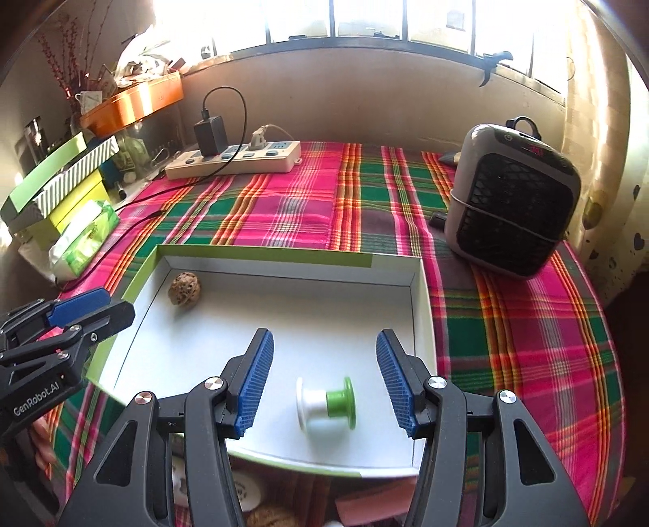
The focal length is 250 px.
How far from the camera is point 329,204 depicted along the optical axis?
28.7cm

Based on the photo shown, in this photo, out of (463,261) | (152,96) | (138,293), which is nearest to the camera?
(138,293)

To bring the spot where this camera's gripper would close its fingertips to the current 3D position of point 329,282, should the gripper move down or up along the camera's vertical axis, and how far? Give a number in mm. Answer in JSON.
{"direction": "up", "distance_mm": 28}

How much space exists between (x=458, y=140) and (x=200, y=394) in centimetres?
56.7

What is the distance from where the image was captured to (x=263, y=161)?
1.123 ft

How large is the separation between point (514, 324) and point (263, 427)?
21.7 centimetres

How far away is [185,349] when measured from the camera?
171 millimetres

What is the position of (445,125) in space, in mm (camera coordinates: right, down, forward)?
(251, -298, 399)

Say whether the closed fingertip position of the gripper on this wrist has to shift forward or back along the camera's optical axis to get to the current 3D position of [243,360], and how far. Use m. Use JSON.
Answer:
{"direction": "back", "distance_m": 0.041}

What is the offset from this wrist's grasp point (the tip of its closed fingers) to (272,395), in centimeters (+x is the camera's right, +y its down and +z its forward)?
(-3.4, 4.5, 2.1)

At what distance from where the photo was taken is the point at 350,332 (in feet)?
0.583

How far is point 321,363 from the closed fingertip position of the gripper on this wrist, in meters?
0.043

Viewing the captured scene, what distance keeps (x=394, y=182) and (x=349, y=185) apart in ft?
0.217

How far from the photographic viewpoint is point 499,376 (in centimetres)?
14.3

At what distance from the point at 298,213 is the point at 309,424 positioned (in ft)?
0.706

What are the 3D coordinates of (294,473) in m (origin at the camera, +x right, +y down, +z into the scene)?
(-0.017, 0.123, 0.115)

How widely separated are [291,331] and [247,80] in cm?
53.6

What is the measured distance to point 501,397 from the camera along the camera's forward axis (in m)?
0.062

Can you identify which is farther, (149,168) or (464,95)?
(149,168)

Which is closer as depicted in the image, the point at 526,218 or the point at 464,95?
the point at 526,218

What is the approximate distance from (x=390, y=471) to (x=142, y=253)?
0.332 m

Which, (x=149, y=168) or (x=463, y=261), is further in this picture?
(x=149, y=168)

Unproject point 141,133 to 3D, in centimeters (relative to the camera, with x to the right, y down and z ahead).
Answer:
(-39.3, -30.1, 37.2)

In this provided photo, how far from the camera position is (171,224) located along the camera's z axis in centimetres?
28.6

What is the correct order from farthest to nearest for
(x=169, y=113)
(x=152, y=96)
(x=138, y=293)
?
(x=169, y=113)
(x=152, y=96)
(x=138, y=293)

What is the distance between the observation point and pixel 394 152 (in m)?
0.397

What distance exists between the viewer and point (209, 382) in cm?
7.4
